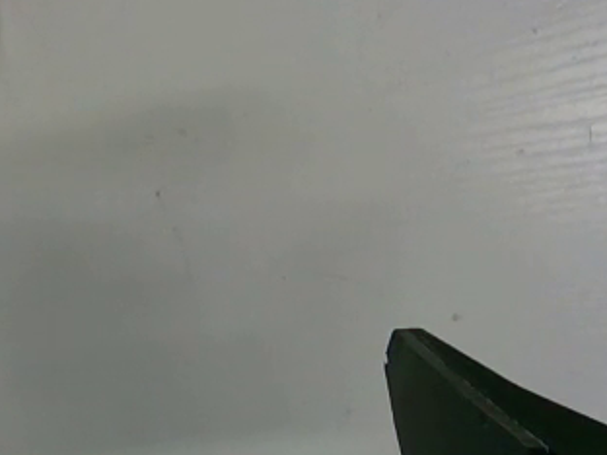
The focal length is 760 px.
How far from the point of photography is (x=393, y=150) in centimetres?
28.8

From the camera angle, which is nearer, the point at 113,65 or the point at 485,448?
the point at 485,448

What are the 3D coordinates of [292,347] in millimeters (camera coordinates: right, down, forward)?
(-5, 47, 301)

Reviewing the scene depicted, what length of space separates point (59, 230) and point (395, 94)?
145 mm

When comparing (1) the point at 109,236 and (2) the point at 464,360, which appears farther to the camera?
(1) the point at 109,236

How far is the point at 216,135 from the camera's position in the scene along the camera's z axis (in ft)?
0.971

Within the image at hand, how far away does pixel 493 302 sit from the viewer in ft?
0.948

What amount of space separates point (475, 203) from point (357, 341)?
0.222ft

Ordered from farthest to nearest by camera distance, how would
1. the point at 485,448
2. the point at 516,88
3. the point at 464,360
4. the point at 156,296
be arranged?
the point at 156,296 → the point at 516,88 → the point at 464,360 → the point at 485,448

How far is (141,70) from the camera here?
29.7cm

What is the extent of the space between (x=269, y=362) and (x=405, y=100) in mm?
113

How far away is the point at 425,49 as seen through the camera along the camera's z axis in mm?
283

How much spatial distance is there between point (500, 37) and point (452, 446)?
197 mm

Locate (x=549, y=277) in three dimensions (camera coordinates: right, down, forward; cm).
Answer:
(8.7, 1.8, 28.5)

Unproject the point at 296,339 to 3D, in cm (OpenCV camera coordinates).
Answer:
(-0.3, 4.4, 30.0)

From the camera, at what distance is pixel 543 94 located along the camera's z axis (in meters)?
0.279

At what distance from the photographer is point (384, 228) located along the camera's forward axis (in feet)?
0.956

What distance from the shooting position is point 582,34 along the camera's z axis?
276 mm

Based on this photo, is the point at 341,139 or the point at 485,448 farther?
the point at 341,139

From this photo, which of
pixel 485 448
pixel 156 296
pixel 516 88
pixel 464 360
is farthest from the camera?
pixel 156 296

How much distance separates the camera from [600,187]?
0.280m

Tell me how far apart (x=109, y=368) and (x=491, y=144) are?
0.574 ft

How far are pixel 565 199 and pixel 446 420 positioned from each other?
18.3 cm
